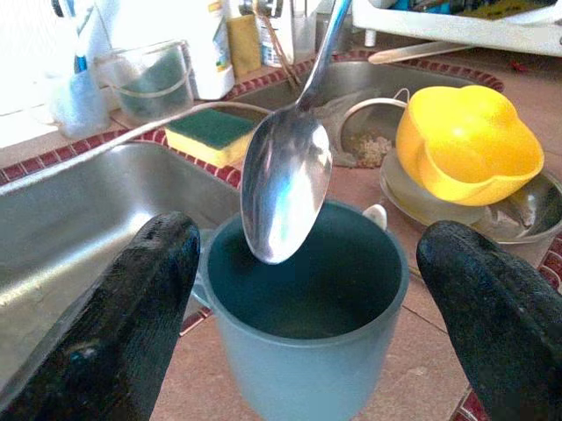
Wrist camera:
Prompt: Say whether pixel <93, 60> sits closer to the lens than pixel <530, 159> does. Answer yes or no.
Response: No

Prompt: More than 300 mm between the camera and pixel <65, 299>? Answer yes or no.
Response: Yes

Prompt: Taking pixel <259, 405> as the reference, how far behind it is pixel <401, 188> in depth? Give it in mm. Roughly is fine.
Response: 128

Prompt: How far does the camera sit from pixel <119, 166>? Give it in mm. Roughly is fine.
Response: 474

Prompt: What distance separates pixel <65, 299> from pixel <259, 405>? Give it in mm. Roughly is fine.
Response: 391

